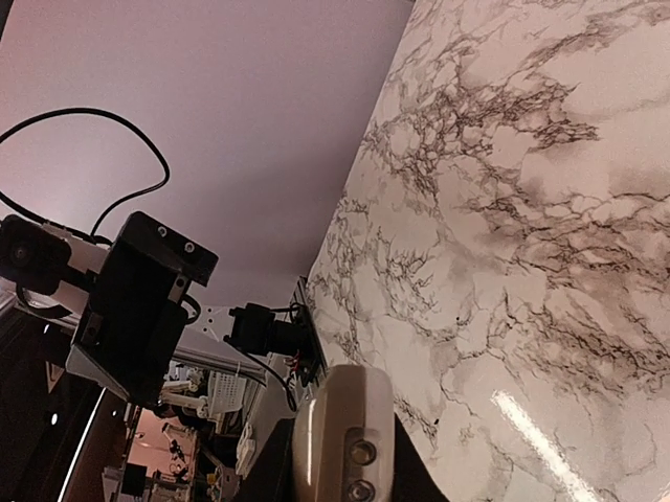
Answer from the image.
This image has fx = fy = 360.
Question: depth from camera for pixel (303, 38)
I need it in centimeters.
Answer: 67.6 centimeters

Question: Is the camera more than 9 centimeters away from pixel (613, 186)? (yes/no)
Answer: yes

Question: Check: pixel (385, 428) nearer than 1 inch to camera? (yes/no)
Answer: no

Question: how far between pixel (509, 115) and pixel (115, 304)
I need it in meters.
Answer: 0.355 meters

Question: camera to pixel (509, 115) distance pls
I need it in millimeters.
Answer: 291 millimeters

